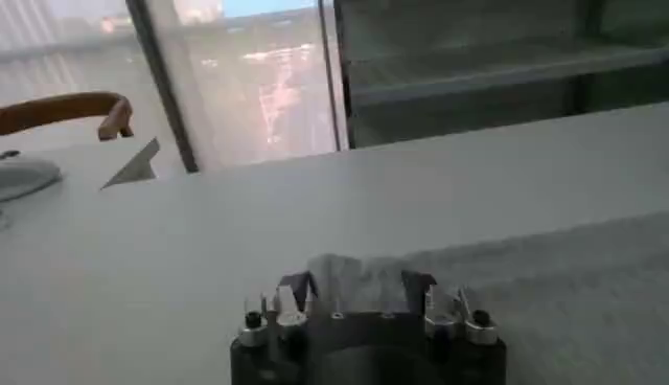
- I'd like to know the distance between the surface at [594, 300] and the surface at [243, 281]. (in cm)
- Approximately 22.1 centimeters
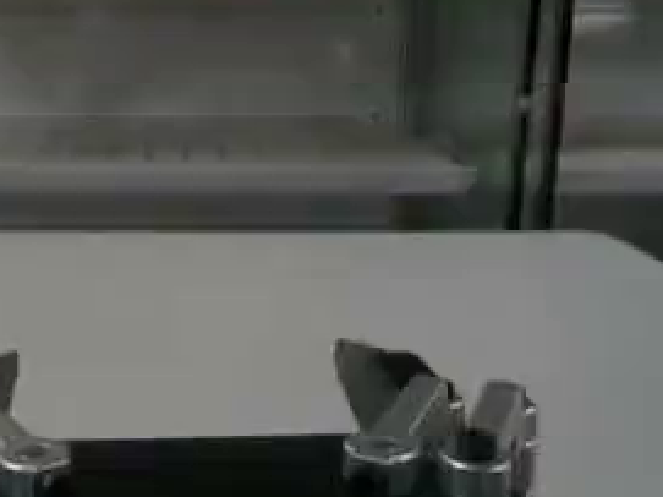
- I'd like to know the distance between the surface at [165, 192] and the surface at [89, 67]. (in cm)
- Approximately 44.6 centimeters
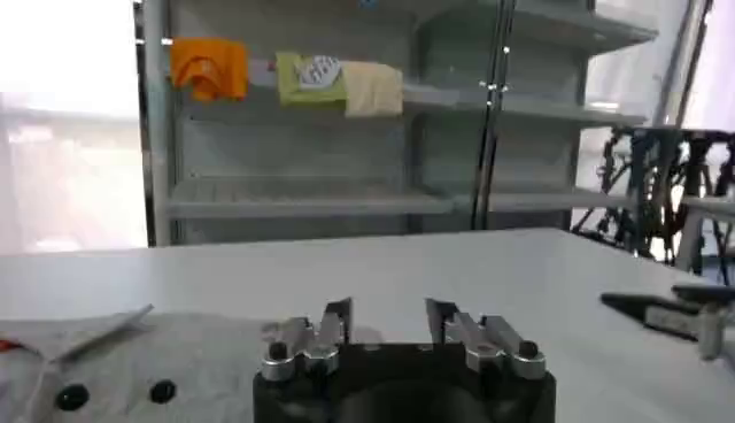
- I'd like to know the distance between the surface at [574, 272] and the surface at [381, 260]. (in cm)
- Approximately 28.0 centimeters
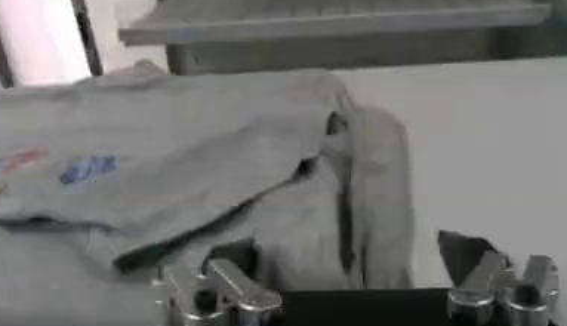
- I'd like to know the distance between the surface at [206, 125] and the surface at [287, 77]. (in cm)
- Approximately 11.5 centimeters
